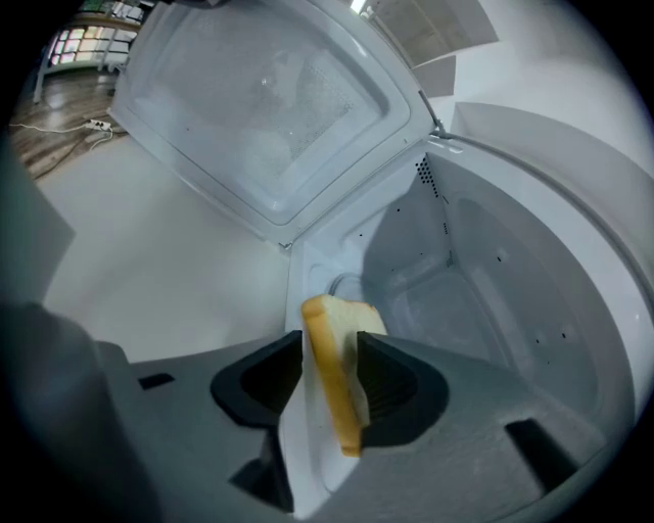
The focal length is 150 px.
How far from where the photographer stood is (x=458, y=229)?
0.18 metres

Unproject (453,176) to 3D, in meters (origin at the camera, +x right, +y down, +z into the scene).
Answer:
(0.118, -0.077, 0.112)

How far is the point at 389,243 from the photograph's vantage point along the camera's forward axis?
250 mm

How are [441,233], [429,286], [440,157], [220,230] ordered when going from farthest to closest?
[429,286] → [441,233] → [220,230] → [440,157]

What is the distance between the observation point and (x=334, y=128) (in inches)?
4.81

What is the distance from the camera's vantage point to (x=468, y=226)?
150mm

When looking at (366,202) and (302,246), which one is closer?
(366,202)

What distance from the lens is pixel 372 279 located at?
0.30 m

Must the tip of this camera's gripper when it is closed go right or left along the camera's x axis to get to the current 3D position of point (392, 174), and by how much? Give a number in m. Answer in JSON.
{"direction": "right", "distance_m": 0.076}

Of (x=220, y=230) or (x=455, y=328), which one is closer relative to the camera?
(x=220, y=230)

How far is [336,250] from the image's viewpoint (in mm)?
226

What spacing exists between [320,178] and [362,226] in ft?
0.31

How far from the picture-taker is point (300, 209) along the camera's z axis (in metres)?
0.18

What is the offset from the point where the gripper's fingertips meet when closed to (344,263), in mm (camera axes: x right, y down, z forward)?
(34, -45, 137)

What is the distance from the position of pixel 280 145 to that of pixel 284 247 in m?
0.13

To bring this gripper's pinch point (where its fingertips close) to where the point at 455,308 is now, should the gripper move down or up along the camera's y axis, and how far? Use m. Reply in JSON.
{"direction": "down", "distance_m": 0.049}

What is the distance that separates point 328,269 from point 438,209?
17.6cm

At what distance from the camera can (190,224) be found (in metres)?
0.14

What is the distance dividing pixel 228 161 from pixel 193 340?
0.620 ft

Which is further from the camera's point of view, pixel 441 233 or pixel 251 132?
pixel 441 233

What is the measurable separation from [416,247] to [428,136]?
185mm

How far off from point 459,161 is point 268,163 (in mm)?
184

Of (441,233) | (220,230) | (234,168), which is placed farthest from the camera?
(441,233)

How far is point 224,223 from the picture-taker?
172 millimetres

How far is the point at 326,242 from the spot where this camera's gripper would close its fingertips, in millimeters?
128

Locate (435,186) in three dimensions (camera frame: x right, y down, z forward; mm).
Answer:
(129, -86, 153)

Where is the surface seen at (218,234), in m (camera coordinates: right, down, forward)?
(-0.133, -0.028, 0.162)
